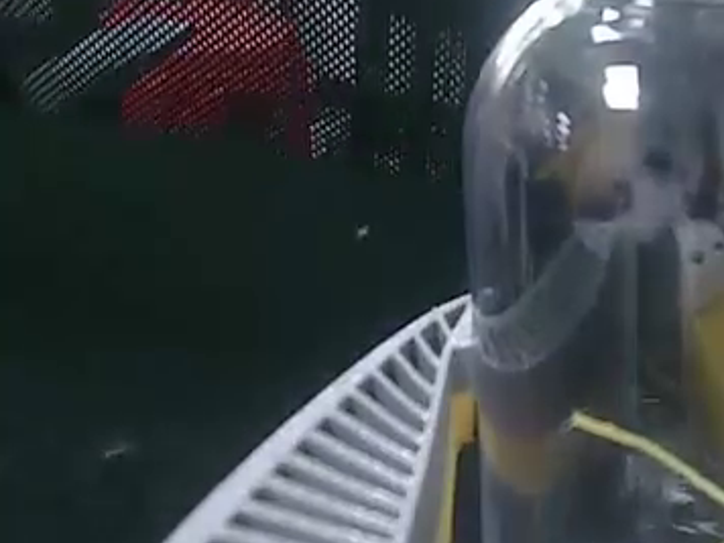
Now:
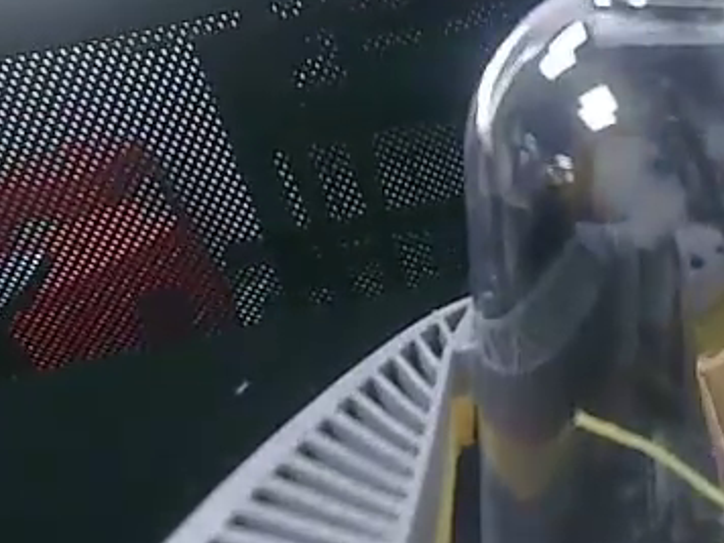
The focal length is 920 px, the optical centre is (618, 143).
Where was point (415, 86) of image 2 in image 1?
hidden
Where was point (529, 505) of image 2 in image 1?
on the gripper
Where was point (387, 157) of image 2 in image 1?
hidden
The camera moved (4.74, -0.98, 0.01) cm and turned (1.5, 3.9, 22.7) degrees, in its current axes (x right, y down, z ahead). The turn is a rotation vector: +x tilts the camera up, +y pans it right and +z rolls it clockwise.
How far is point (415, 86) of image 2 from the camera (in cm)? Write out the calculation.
Match in image 1: hidden, so can't triangulate
Depth ≈ 42.8 cm
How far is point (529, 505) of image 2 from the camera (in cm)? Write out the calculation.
Match in image 1: it moves with the camera, so can't triangulate
Depth ≈ 10.9 cm
